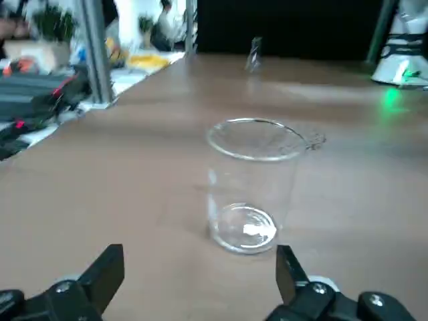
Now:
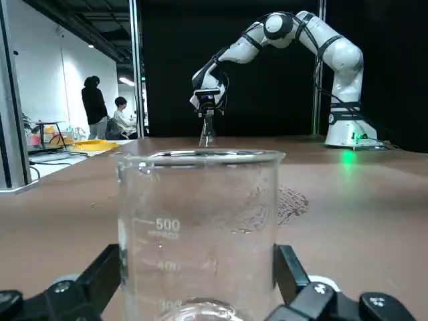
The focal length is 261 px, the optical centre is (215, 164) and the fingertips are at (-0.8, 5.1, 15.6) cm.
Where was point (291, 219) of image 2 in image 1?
[308, 152]
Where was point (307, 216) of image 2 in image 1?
[322, 151]
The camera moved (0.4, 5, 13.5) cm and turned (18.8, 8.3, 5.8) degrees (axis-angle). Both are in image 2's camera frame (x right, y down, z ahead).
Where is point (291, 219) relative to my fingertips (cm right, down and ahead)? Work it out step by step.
Same point in image 1: (308, 152)
Lens distortion: small
Without the rotation = (308, 152) rotated by (-18.8, -8.3, -5.8) degrees = (272, 231)
Parallax in x = 272 - 291 = -19 px
Pixels from centre = 272 - 215 = 57 px
Depth = (focal length * move right - pixels from centre * move ahead) / parallax = (261 * 0.4 - 57 * 13.5) / (-19) = (104.4 - 769.5) / (-19) = -665.1 / (-19) = 35.0 cm
Right of the camera: about 10.4 cm
Down from the camera: about 7.5 cm
Offset = (right, down, depth) - fingertips = (10.4, 7.5, 35.0) - (-0.8, 5.1, 15.6) = (11.2, 2.4, 19.4) cm
Would closing now pinch that exact spot? no
